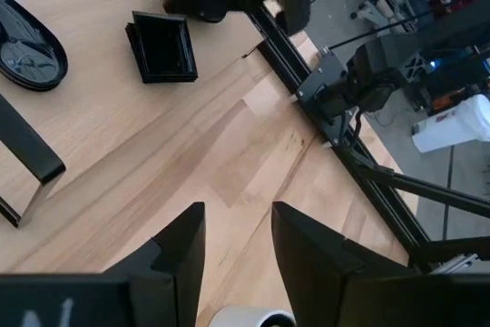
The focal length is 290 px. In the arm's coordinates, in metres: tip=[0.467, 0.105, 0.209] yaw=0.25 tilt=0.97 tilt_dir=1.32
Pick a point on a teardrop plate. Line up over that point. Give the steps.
Teardrop plate: pixel (19, 45)
Spot straight below the gripper: (92, 272)
Gap right in the image: about -0.101 m
Gap up in the image: about 0.153 m
Image right, in the arm's axes = (cos(yaw), sin(yaw)) = (cos(0.25), sin(0.25)) = (0.969, 0.247)
Image up, in the arm's axes = (-sin(yaw), cos(yaw)) = (-0.247, 0.969)
Move = gap right * image right + gap up * image up = -0.101 * (0.969, 0.247) + 0.153 * (-0.247, 0.969) = (-0.136, 0.123) m
Target = tip + move = (0.467, 0.105) + (-0.136, 0.123) = (0.331, 0.228) m
Length of the move = sqrt((-0.136)^2 + 0.123^2) = 0.183 m
Already lined up (within 0.02 m)? 0.183 >= 0.02, so no
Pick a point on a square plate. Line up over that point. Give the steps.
Square plate: pixel (162, 47)
Spot straight below the gripper: (92, 272)
Gap right in the image: about 0.010 m
Gap up in the image: about 0.210 m
Image right, in the arm's axes = (cos(yaw), sin(yaw)) = (cos(0.25), sin(0.25)) = (0.969, 0.247)
Image up, in the arm's axes = (-sin(yaw), cos(yaw)) = (-0.247, 0.969)
Move = gap right * image right + gap up * image up = 0.010 * (0.969, 0.247) + 0.210 * (-0.247, 0.969) = (-0.042, 0.206) m
Target = tip + move = (0.467, 0.105) + (-0.042, 0.206) = (0.425, 0.311) m
Length of the move = sqrt((-0.042)^2 + 0.206^2) = 0.210 m
Already lined up (within 0.02 m)? 0.210 >= 0.02, so no
